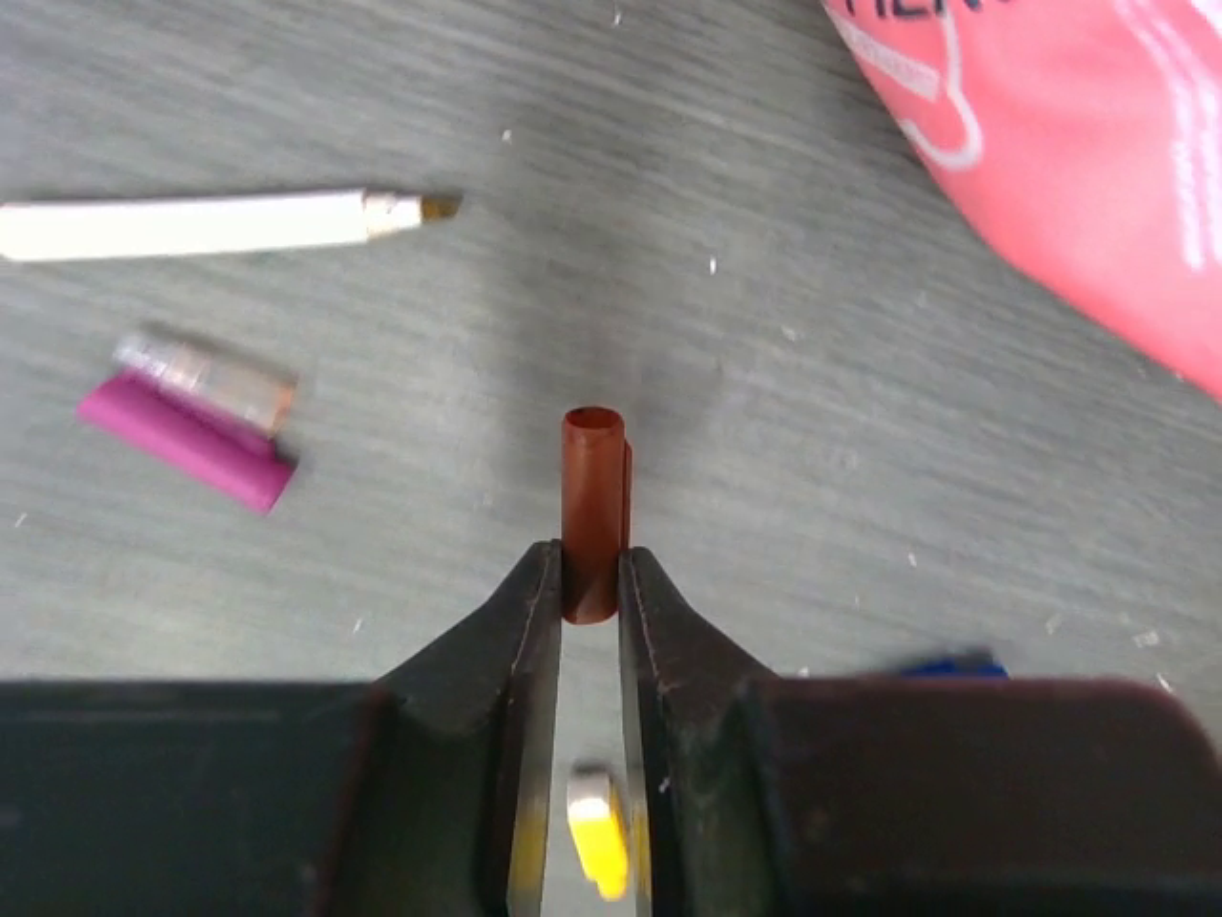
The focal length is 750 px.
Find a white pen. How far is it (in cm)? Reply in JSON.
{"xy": [41, 230], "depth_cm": 13.7}
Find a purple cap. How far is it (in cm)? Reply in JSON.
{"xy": [184, 434], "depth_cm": 15.4}
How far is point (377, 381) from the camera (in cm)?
15.8
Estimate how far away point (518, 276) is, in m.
0.149
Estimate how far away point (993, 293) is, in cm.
15.0
